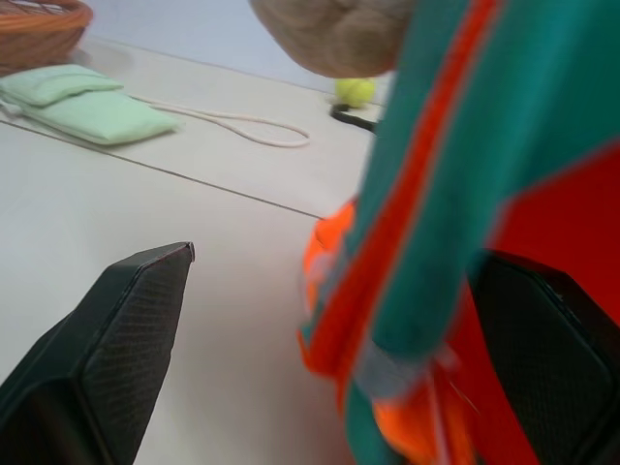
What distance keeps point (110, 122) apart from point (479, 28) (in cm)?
35.1

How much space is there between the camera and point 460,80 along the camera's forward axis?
7.3 cm

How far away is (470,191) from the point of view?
74mm

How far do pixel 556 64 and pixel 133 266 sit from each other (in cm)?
8.6

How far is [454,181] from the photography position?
74mm

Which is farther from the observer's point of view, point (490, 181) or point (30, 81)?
point (30, 81)

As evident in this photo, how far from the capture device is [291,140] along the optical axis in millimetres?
429

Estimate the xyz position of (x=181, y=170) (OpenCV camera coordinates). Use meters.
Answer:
(-0.111, -0.056, 0.343)

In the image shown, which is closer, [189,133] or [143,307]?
[143,307]

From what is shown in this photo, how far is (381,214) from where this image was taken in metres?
0.091

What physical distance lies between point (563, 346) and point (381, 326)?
3.3cm

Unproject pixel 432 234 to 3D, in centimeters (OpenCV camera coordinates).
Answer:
(2.6, 0.1, 7.8)

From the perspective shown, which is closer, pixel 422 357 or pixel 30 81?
pixel 422 357

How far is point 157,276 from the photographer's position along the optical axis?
0.263 ft

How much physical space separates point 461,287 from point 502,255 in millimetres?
11

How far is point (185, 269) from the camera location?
0.333ft

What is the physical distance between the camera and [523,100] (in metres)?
0.067
